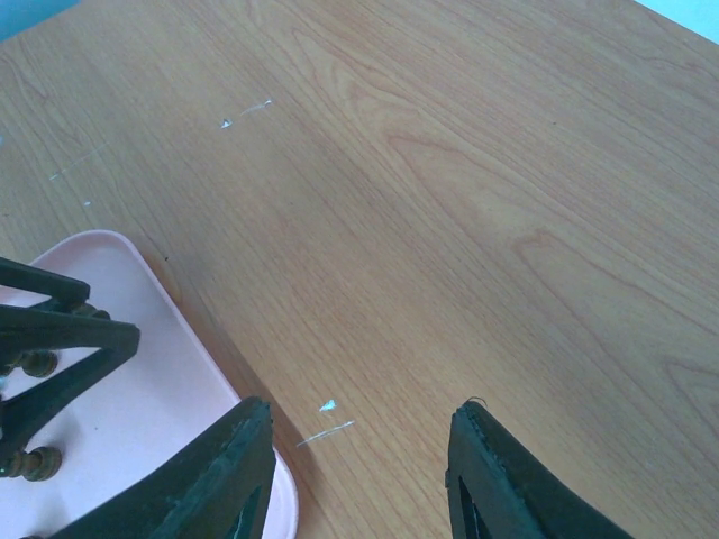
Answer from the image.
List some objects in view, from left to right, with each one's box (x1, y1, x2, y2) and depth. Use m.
pink plastic tray: [0, 230, 299, 539], 0.222 m
dark brown round object: [22, 447, 62, 482], 0.215 m

